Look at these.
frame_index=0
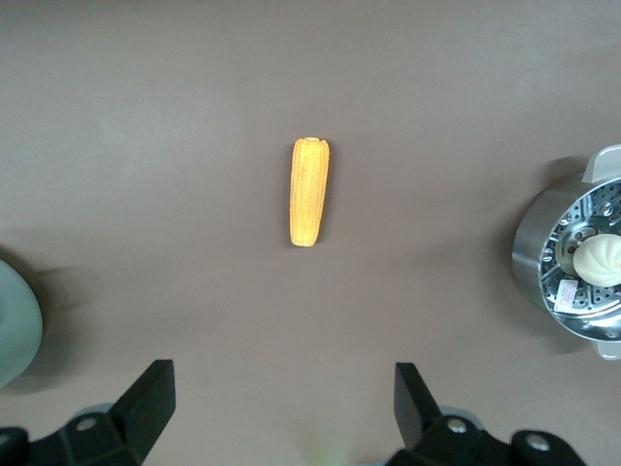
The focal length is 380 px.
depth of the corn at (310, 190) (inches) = 21
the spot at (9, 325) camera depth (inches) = 22
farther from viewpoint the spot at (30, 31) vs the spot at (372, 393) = spot at (372, 393)
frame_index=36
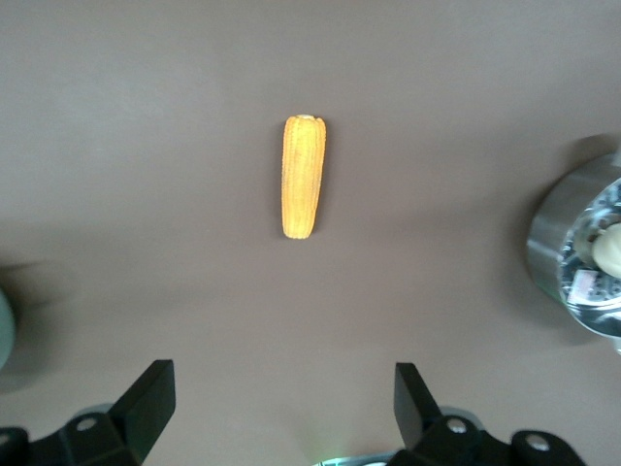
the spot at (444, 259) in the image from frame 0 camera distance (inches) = 23
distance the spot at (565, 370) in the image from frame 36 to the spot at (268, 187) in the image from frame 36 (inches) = 22
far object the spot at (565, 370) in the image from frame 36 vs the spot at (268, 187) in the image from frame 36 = spot at (565, 370) in the image from frame 36
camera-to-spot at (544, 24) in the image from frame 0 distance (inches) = 20
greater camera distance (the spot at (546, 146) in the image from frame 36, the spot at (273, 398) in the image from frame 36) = spot at (273, 398) in the image from frame 36
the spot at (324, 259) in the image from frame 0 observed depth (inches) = 24
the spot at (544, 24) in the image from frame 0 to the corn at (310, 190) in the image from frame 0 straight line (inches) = 16
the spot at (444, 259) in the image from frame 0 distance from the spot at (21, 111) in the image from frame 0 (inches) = 27
